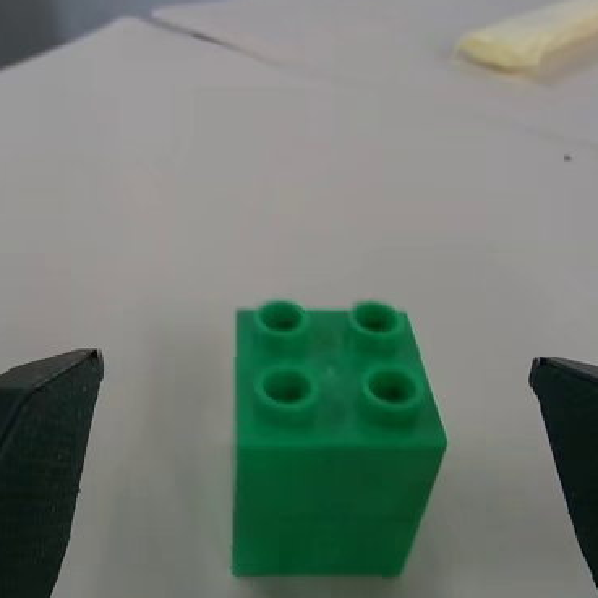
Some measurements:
(1) Could you tell me the width of the green cube?
Solution: Looks like 0.030 meters.
(2) The green cube — real length?
Solution: That's around 0.048 meters.
(3) How far into the scene is the green cube, counting from the camera?
Solution: The camera is 0.093 meters from the green cube.
